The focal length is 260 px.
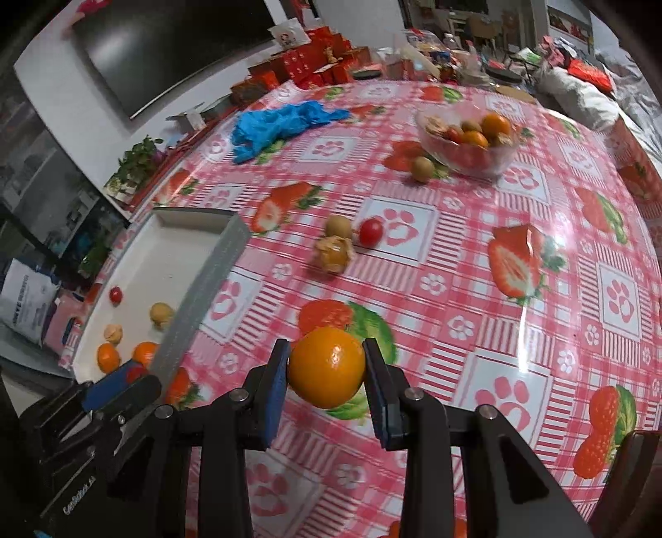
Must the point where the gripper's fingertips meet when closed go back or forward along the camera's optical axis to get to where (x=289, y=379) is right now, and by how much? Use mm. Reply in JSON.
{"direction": "back", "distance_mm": 25}

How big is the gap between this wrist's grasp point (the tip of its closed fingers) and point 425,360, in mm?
74

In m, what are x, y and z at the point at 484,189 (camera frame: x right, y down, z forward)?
(0.166, -0.096, 0.212)

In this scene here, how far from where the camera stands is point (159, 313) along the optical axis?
0.217 metres

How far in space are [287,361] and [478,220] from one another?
204mm

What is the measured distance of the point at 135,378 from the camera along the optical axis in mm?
130

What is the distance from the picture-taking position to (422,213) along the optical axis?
0.716 ft

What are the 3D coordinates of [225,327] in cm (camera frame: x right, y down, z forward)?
(-8.9, 4.0, 21.6)

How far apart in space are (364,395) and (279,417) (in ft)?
0.283

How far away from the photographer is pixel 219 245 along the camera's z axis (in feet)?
0.739

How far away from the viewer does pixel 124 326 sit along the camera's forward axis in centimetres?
25.7

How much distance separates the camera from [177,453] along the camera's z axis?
2.14 inches

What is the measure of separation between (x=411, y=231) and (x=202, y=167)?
1.265 ft

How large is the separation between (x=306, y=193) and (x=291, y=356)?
0.217 m

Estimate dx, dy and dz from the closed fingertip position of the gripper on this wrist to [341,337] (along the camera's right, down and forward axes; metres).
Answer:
(0.006, -0.014, -0.026)

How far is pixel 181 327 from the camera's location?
0.665 ft

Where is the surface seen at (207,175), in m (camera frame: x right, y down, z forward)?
(-0.207, -0.191, 0.388)

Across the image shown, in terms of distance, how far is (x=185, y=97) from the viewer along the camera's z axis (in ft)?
4.461

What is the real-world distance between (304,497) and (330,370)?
4.62 inches

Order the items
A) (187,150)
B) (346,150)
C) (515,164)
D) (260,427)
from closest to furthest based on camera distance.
(260,427), (515,164), (346,150), (187,150)

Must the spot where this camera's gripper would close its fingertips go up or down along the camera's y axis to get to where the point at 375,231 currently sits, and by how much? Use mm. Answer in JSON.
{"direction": "up", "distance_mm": 79}

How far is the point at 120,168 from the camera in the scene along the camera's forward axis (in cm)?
113.4

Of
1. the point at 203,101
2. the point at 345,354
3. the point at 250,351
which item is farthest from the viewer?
the point at 203,101

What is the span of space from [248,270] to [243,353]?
8.4cm

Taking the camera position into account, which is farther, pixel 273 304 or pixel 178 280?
pixel 178 280

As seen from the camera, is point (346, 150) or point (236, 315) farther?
point (346, 150)

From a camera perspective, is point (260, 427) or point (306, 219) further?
point (306, 219)
